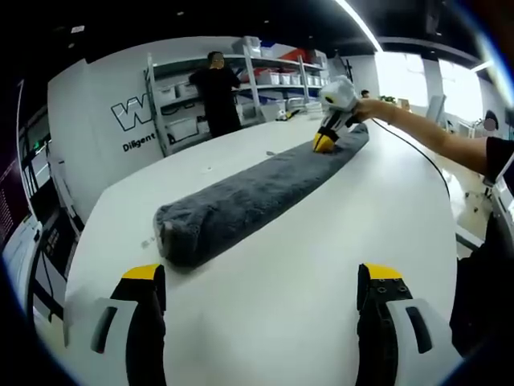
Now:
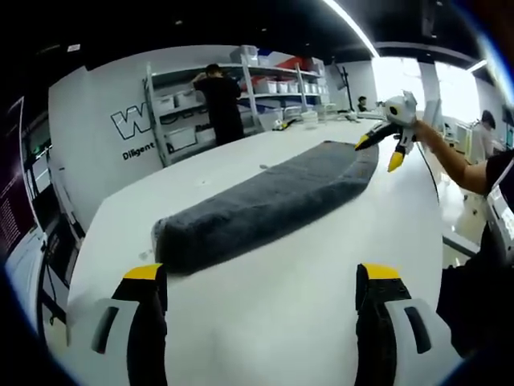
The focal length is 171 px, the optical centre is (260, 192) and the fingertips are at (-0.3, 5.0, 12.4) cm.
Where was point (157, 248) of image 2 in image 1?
[159, 235]
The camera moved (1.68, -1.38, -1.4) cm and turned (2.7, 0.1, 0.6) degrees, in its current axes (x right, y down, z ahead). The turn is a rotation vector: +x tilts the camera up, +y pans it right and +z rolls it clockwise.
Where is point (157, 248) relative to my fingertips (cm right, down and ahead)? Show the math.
In image 1: (159, 235)
Lens distortion: too large to triangulate
Depth by eye ≈ 18.6 cm
Right of the camera ≈ -13.6 cm
Down from the camera ≈ 7.3 cm
Offset = (right, down, depth) - fingertips = (-13.6, 7.3, 18.6) - (-0.3, 5.0, 12.4) = (-13.3, 2.3, 6.2) cm
Would the fingertips close on that exact spot? no
